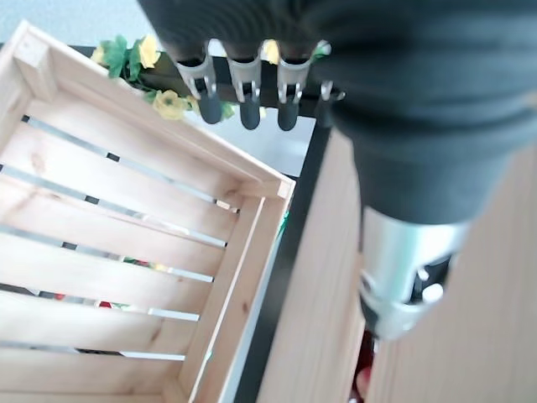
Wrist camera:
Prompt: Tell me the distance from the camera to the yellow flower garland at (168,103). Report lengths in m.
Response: roughly 0.289 m

